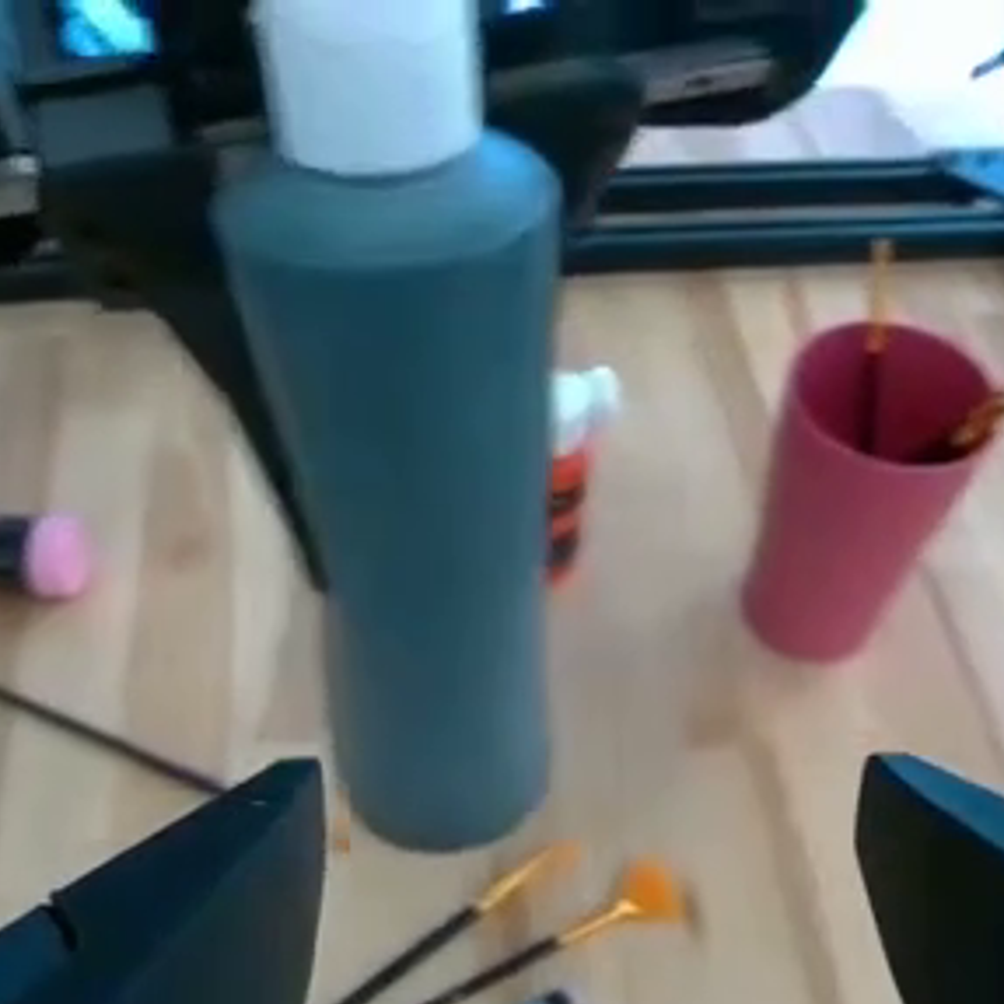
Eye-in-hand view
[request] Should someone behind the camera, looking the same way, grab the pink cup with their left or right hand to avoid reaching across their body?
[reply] right
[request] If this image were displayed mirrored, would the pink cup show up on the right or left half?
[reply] left
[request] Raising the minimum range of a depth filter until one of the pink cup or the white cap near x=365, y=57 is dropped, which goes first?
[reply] the white cap
